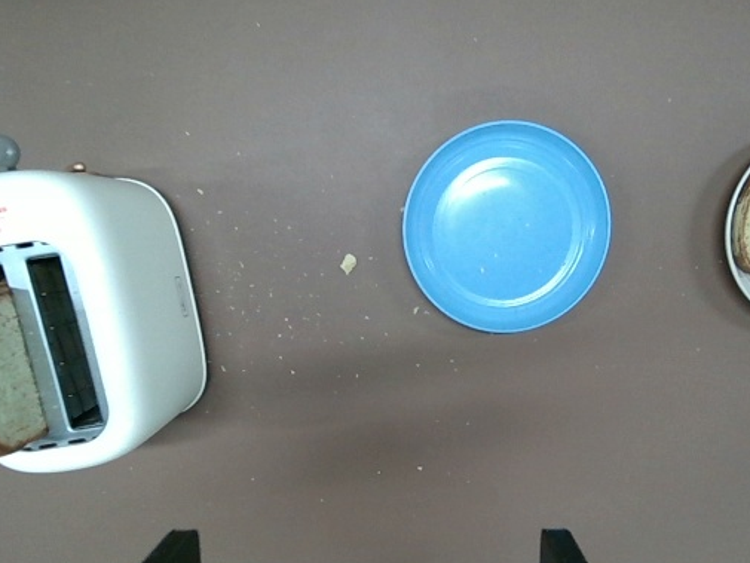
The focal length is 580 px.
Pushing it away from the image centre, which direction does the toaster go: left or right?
Left
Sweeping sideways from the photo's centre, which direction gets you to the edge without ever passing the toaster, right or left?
Right
